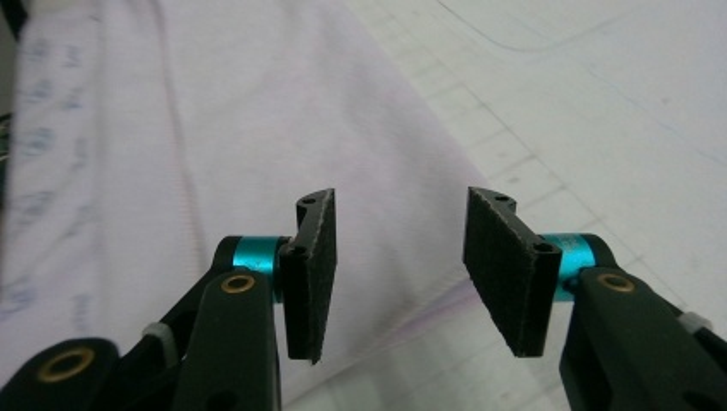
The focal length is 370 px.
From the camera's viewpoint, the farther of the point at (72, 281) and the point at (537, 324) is the point at (72, 281).
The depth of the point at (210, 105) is 217 mm.
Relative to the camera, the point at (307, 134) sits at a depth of 194 mm.
